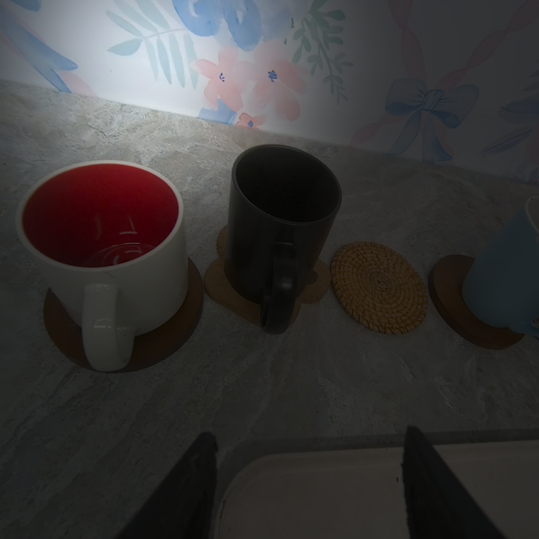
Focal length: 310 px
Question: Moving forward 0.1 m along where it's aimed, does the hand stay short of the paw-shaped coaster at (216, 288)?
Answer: yes

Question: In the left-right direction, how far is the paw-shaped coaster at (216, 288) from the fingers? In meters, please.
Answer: left: 0.074 m

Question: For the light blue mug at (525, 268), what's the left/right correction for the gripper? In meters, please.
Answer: right: 0.186 m

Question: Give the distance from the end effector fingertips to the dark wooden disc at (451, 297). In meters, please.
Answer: 0.283 m

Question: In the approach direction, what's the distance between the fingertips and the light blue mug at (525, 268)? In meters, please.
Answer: 0.166 m

